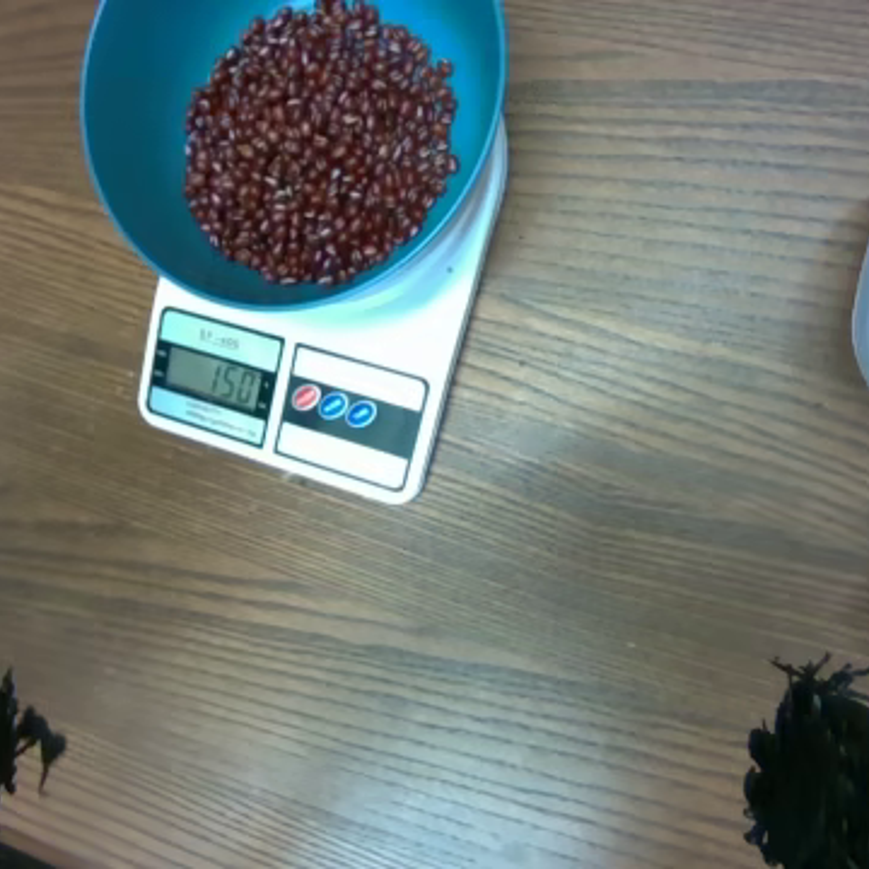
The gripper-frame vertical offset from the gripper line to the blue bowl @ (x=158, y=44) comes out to 8 centimeters up.
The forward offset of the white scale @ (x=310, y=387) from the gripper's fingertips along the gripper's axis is 28 centimeters.
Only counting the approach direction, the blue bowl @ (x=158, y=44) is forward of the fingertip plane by 29 centimeters.
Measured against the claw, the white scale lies left.
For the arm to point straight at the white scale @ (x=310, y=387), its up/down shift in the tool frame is 7 centimeters down.
